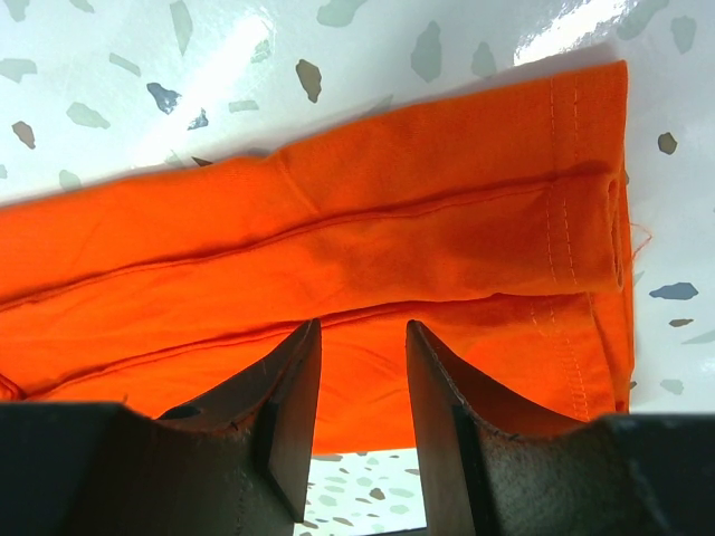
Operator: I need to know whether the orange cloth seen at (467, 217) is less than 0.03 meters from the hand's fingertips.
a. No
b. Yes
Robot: a
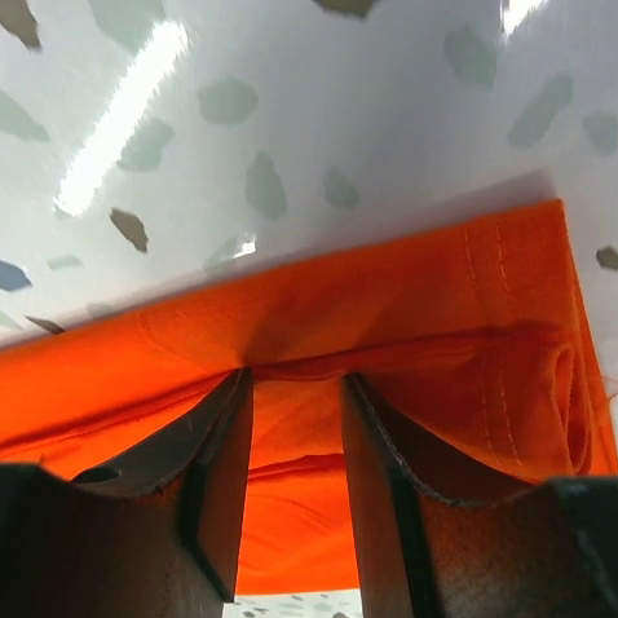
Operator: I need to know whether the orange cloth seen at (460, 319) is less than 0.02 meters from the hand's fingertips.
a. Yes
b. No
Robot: b
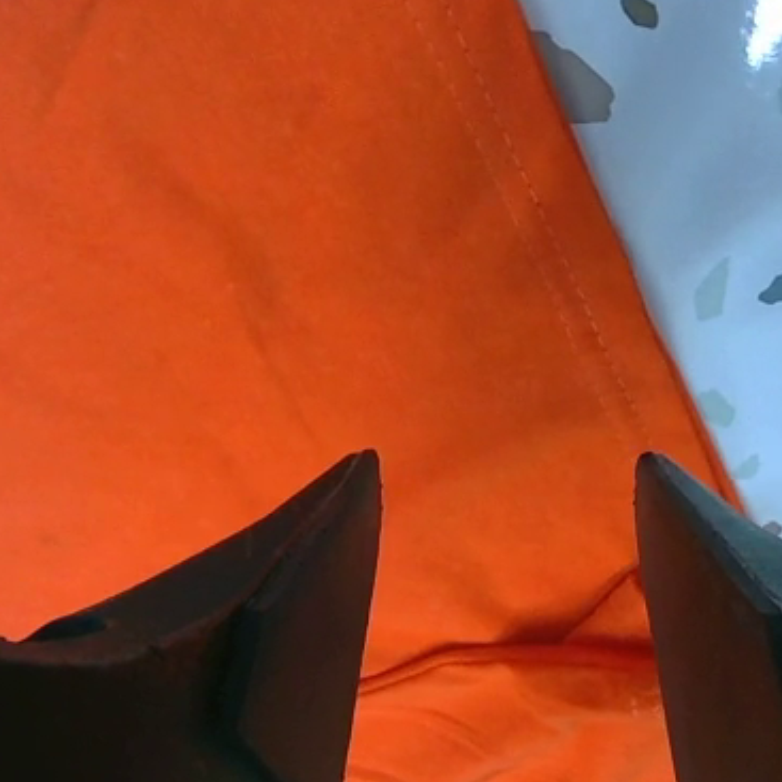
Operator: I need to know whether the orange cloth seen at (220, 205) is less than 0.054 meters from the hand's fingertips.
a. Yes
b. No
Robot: b
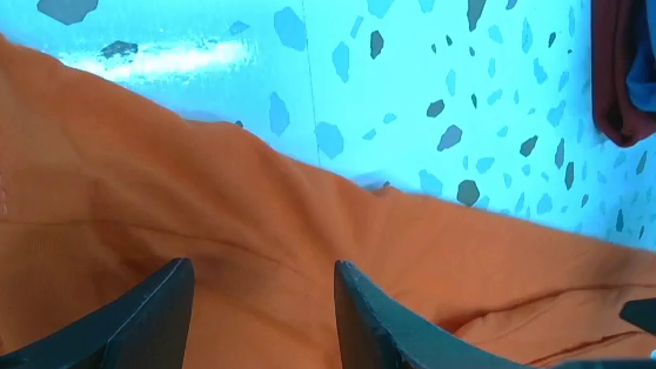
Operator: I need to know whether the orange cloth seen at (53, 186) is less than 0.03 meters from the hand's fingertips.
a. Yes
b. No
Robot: b
